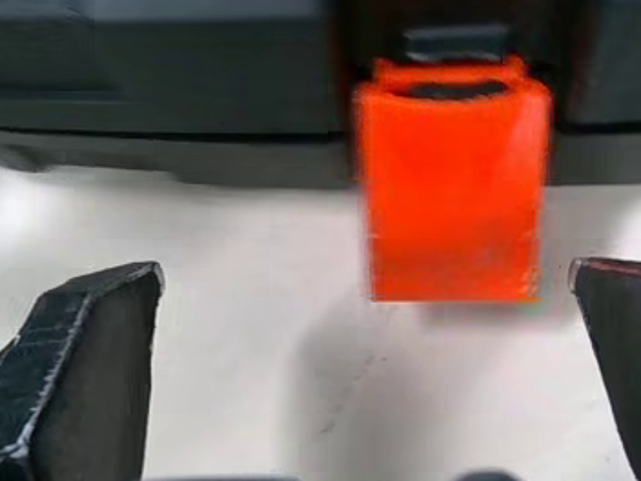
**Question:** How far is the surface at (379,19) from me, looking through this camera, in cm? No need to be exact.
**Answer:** Approx. 11 centimetres.

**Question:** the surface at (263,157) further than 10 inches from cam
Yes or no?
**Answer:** No.

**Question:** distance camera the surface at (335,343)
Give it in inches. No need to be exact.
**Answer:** Approx. 5 inches.

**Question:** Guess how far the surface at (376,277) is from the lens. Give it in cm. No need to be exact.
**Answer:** Approx. 12 centimetres.

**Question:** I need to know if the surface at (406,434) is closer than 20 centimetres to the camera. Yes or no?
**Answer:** Yes.

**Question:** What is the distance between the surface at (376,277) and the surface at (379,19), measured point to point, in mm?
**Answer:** Approx. 41 millimetres.

